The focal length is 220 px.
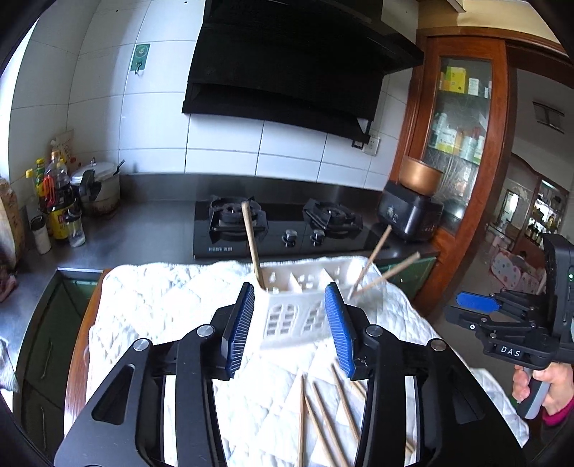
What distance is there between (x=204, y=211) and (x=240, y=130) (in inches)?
15.25

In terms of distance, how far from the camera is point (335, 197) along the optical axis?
119.6cm

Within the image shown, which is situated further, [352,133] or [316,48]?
[352,133]

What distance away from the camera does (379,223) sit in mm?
1101

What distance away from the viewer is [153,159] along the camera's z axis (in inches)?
31.38

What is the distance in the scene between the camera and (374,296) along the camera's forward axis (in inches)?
20.56

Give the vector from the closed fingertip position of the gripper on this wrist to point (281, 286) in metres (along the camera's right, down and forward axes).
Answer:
(-0.013, 0.052, 0.220)

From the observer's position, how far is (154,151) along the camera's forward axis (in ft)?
2.570

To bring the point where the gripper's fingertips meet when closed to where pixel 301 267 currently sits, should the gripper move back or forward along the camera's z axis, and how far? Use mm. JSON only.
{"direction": "forward", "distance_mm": 224}

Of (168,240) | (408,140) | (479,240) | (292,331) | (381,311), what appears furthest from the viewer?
(408,140)

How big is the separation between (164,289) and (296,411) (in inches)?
13.81

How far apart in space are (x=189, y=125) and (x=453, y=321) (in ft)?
3.353

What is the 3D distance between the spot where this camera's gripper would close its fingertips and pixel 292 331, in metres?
0.239

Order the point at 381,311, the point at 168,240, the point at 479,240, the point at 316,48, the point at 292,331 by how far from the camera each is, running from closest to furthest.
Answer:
the point at 292,331, the point at 381,311, the point at 168,240, the point at 316,48, the point at 479,240

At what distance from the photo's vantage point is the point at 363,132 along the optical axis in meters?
1.022

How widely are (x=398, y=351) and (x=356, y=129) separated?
3.723ft

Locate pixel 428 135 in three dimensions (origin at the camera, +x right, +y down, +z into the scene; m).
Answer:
(0.817, -0.574, 1.029)

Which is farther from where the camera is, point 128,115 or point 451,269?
point 451,269

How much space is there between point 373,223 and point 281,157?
56.6 cm

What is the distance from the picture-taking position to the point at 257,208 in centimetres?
81.3

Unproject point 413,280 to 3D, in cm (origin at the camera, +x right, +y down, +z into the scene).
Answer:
(61.5, 23.8, 96.2)

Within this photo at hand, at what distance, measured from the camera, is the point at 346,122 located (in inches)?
38.08

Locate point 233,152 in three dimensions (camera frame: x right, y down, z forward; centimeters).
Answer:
(-25.1, -35.6, 92.6)

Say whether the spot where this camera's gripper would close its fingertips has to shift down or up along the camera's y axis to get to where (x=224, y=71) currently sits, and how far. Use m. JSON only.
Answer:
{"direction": "up", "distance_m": 0.652}

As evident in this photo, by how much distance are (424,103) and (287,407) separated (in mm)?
1508

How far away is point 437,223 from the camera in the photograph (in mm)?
928

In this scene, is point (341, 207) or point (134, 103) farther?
point (341, 207)
